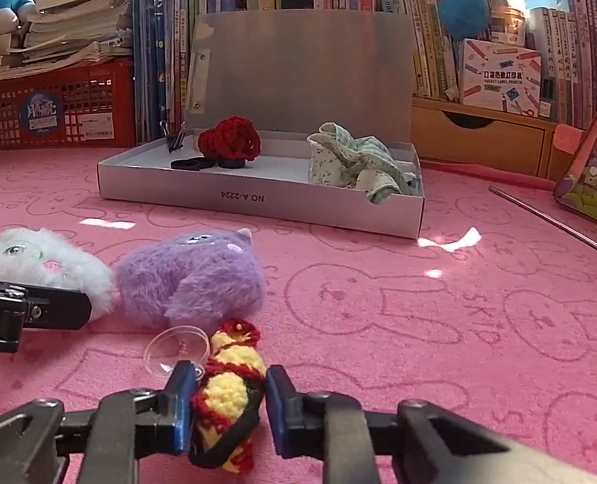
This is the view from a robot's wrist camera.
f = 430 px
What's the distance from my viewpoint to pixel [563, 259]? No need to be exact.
33 cm.

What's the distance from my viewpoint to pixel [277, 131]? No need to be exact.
59 cm.

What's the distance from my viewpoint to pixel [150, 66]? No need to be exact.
61 cm.

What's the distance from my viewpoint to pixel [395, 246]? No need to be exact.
34 cm.

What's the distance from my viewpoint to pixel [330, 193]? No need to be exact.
34 cm.

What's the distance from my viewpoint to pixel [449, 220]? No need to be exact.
40 cm.

